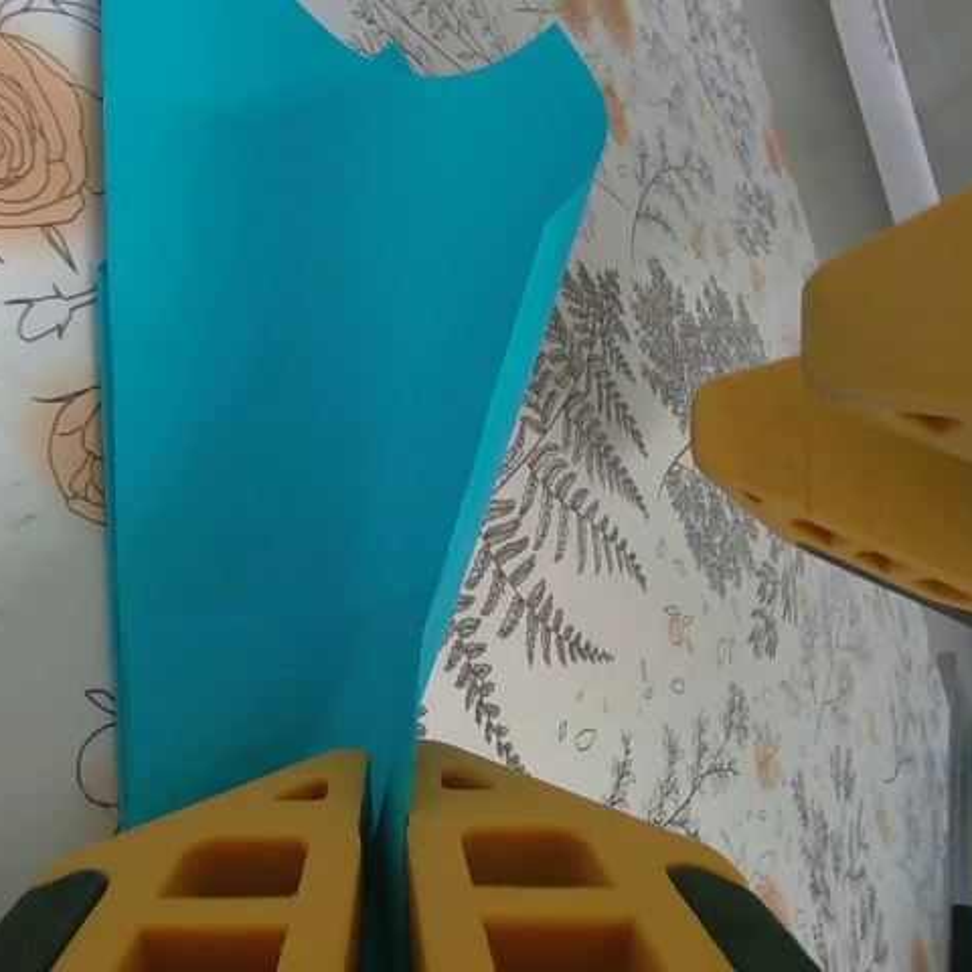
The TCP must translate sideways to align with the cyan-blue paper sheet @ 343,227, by 0.006 meters left.
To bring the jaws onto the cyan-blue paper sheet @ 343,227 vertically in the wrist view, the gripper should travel 0.056 meters up.
